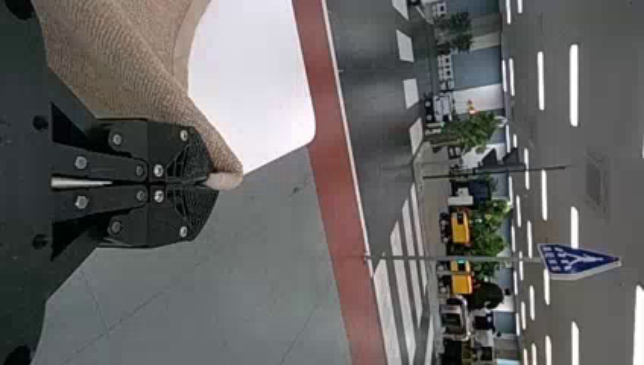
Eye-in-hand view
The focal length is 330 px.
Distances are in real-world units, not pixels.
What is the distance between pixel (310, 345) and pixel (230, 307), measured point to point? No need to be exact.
0.9 meters

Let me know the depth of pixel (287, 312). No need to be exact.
2.0 meters

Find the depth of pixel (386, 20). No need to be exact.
5.4 meters

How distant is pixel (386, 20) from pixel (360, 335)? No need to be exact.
4.8 meters

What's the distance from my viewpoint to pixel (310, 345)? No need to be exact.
2.2 meters

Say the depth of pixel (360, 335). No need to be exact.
3.1 meters

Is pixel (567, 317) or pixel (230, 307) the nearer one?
pixel (230, 307)

